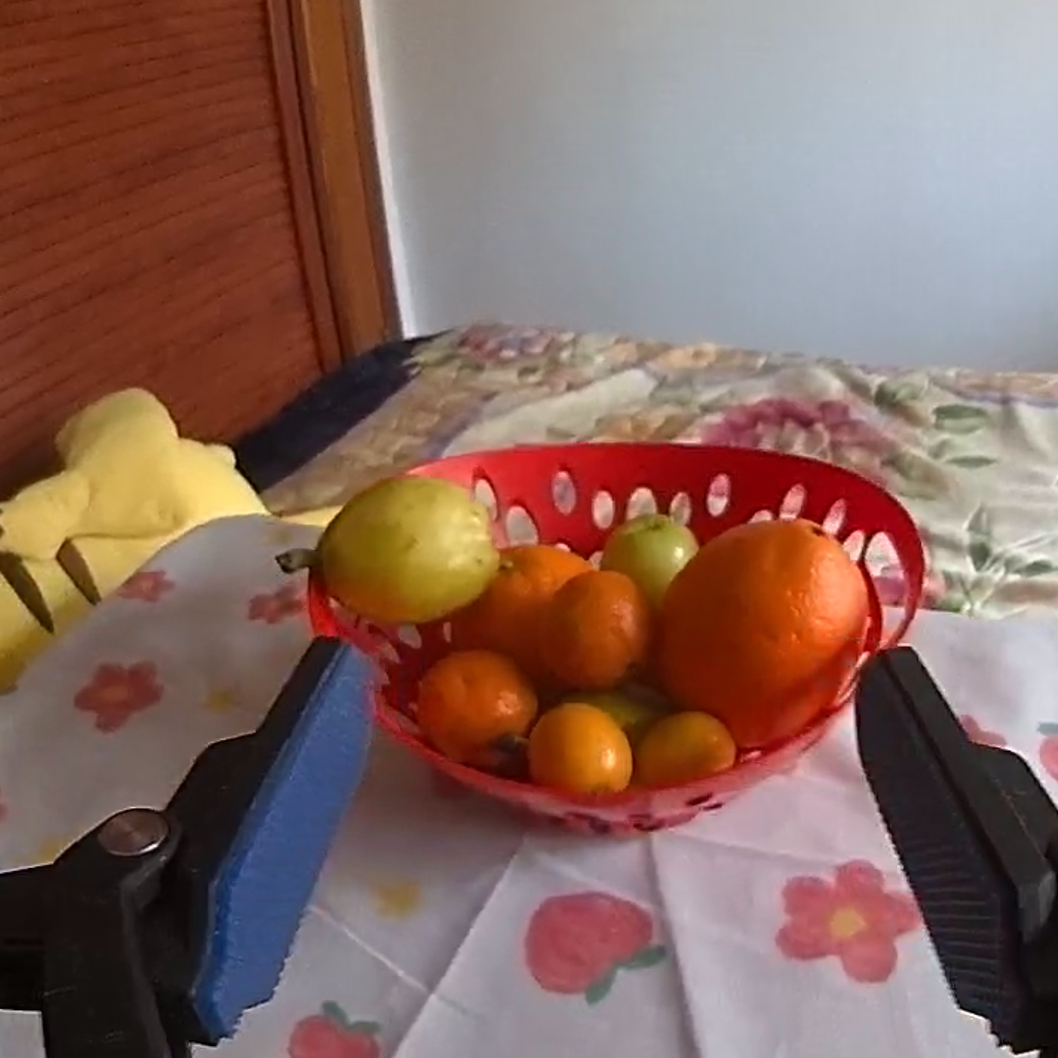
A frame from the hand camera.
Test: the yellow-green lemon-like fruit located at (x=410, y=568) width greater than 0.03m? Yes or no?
Yes.
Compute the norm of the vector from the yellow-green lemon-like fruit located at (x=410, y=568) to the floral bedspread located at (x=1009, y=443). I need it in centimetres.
100cm.
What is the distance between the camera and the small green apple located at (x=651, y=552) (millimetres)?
418mm.
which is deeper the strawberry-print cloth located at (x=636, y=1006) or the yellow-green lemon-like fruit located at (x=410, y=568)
The yellow-green lemon-like fruit.
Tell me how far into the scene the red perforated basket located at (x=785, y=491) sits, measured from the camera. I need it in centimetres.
44cm.
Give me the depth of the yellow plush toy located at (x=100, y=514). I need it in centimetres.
69cm.
